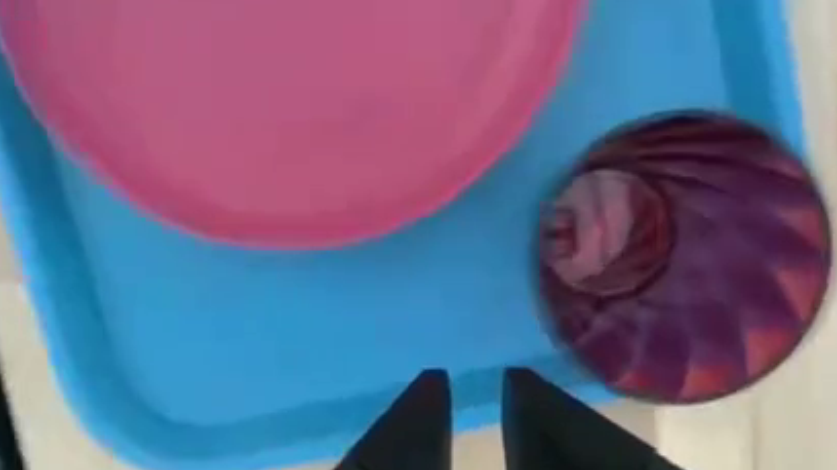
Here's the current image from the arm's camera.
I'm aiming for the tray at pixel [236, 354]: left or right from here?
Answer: Going by the photo, left.
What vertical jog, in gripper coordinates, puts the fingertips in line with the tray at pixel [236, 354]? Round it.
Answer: It's 0.09 meters down.
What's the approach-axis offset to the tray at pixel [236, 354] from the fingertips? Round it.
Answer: Roughly 0.20 meters.
